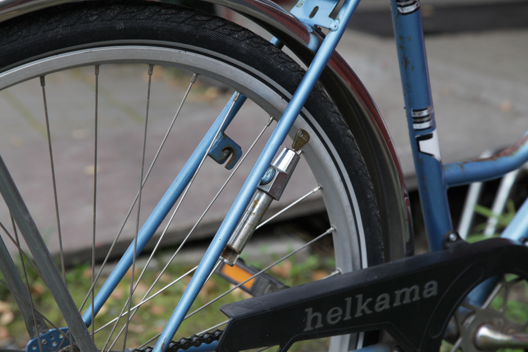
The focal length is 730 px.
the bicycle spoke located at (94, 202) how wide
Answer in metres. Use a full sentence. The width across the bicycle spoke located at (94, 202) works out to 0.002 m.
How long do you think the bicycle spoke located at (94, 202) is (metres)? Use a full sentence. The real-world length of the bicycle spoke located at (94, 202) comes to approximately 0.260 m.
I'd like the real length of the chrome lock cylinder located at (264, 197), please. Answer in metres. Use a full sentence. The span of the chrome lock cylinder located at (264, 197) along its longest direction is 0.158 m.
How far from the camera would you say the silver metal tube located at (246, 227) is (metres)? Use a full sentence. Looking through the camera, the silver metal tube located at (246, 227) is about 0.743 m away.
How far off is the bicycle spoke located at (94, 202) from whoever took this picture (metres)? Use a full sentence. The photo places the bicycle spoke located at (94, 202) at a depth of 0.727 m.
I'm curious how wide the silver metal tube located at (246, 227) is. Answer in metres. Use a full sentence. The physical width of the silver metal tube located at (246, 227) comes out to 0.018 m.
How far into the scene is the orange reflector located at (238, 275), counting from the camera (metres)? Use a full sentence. Along the camera's viewing axis, the orange reflector located at (238, 275) is 0.884 m out.
